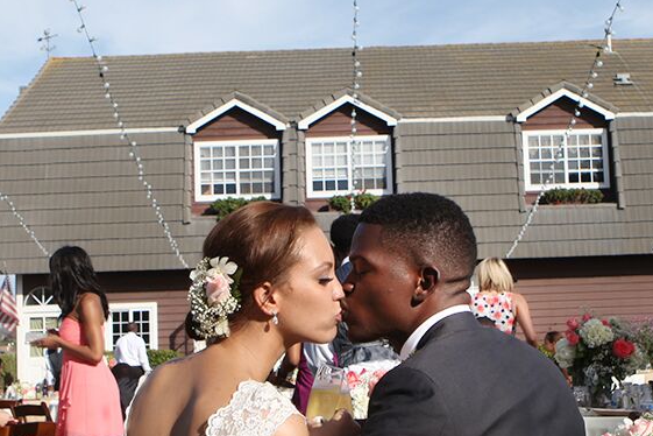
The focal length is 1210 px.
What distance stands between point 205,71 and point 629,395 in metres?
21.5

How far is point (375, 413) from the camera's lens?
92.9 inches

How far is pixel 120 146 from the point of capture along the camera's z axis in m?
24.7

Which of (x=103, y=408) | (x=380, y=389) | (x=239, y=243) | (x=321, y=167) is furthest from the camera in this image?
(x=321, y=167)

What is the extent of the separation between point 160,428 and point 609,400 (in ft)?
16.0

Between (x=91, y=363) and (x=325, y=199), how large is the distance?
17.1 meters

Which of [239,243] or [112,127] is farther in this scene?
[112,127]

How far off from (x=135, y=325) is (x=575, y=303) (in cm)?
889

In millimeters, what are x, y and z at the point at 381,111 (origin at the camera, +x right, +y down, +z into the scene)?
(1128, -2184, 24691)

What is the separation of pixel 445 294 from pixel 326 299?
0.34 meters

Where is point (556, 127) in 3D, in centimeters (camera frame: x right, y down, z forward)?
(486, -190, 2527)

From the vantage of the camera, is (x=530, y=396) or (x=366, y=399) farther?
(x=366, y=399)

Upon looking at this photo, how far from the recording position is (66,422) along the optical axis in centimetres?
789

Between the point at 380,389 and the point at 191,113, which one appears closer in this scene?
the point at 380,389

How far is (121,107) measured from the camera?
2585cm

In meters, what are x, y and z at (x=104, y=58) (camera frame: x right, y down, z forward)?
(-5.15, -3.69, 28.15)

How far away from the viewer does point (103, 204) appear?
80.1 ft

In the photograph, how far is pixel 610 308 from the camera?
80.6 ft

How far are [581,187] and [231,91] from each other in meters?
7.65

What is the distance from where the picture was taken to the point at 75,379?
25.7 feet

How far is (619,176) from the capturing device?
2452 centimetres

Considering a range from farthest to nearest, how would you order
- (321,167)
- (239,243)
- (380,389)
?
1. (321,167)
2. (239,243)
3. (380,389)

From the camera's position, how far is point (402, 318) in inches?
106
